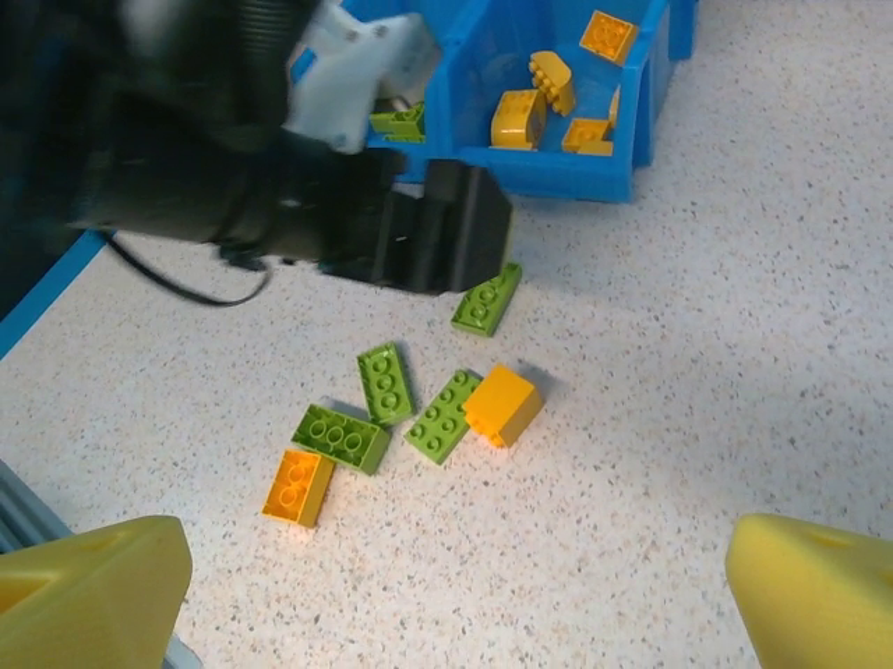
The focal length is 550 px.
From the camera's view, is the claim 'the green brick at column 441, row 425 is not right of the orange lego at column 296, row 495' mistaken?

Yes

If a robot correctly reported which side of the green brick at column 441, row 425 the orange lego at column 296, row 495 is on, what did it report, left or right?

Left

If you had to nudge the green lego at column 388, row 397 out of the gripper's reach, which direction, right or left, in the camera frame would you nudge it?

Left

